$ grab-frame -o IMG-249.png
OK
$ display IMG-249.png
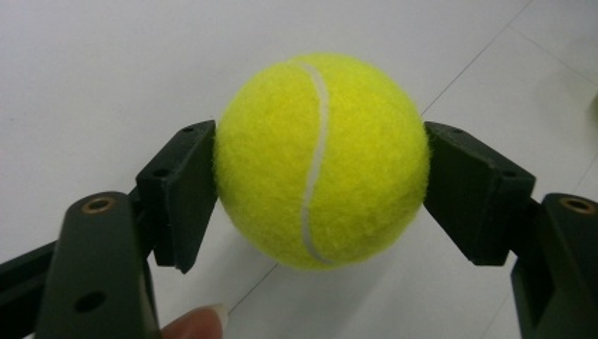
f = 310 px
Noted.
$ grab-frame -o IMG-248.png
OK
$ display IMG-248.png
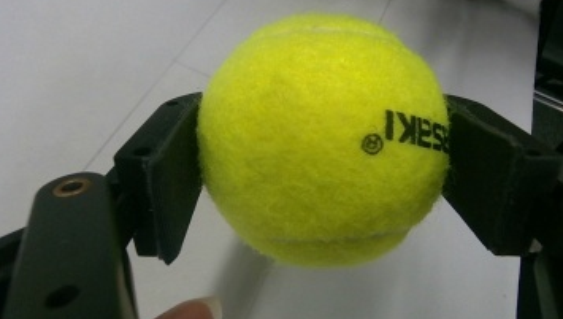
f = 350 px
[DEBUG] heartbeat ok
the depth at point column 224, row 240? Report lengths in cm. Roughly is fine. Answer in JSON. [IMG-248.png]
{"answer_cm": 15}

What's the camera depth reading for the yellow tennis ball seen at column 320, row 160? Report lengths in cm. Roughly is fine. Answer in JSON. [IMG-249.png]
{"answer_cm": 8}

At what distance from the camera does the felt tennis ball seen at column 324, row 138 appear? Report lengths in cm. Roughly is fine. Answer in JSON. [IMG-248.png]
{"answer_cm": 7}

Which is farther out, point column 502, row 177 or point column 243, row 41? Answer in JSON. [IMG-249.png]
{"answer": "point column 243, row 41"}

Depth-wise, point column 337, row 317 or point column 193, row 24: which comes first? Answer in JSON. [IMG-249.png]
{"answer": "point column 337, row 317"}

